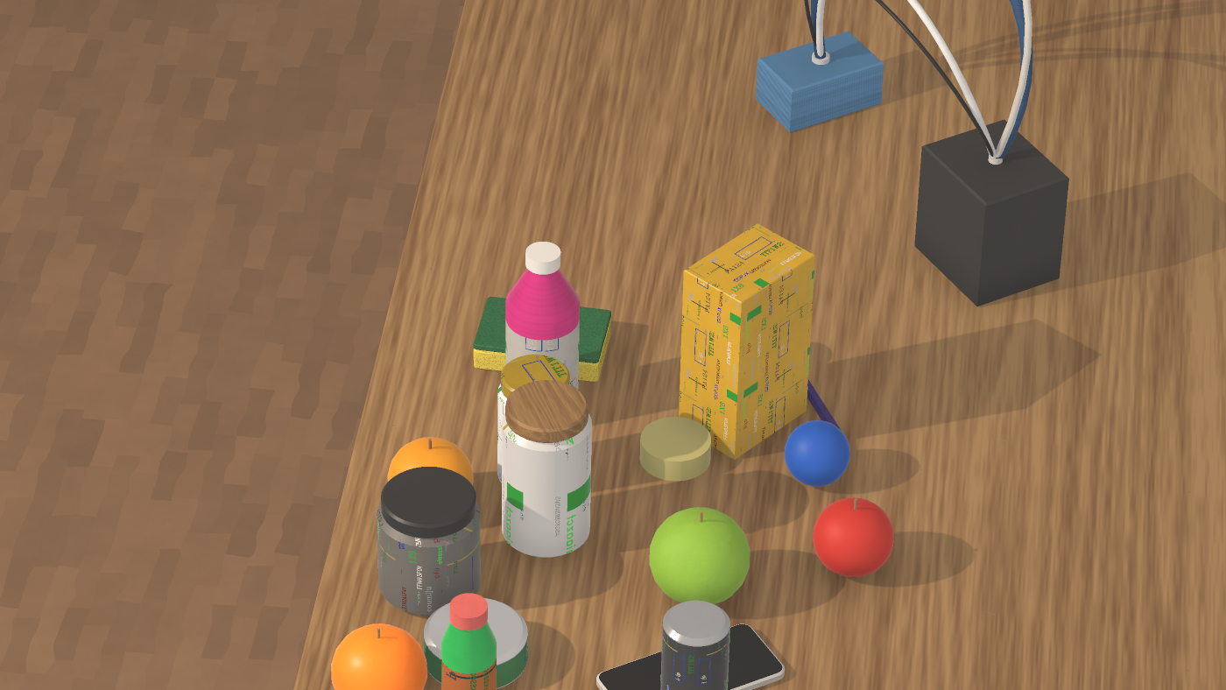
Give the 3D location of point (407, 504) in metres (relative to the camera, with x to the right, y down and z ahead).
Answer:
(-0.168, 0.131, 3.568)

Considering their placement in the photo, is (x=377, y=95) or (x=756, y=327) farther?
(x=377, y=95)

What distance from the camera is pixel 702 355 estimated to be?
3.74 m

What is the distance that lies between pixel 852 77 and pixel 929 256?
0.25m

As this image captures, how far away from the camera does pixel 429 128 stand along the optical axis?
5532 millimetres

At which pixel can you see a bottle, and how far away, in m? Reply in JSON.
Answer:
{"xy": [468, 646], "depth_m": 3.429}

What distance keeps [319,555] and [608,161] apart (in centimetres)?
91.0

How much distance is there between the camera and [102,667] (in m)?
4.72

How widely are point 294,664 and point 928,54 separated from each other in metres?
1.22

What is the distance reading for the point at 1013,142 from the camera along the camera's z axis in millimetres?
3961

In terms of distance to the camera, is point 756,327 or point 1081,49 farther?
point 1081,49

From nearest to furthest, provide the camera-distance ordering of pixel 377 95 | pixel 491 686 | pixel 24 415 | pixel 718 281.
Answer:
pixel 491 686 < pixel 718 281 < pixel 24 415 < pixel 377 95

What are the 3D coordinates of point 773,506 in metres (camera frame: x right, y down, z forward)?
(0.138, 0.138, 3.730)

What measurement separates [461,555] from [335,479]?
4.643 feet

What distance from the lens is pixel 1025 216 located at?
154.30 inches

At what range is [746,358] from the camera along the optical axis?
371.8 centimetres

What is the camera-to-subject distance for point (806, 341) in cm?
377.9

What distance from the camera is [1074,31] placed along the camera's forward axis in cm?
431.6
